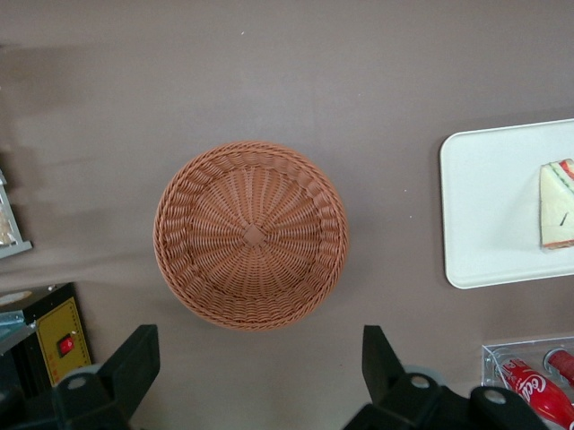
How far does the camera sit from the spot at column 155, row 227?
0.516 meters
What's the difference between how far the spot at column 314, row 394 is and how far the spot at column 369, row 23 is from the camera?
0.103 meters
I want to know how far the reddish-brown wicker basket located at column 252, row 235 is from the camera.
0.565 meters
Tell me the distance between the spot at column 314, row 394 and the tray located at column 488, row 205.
0.453 meters
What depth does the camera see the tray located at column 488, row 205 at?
0.582 meters
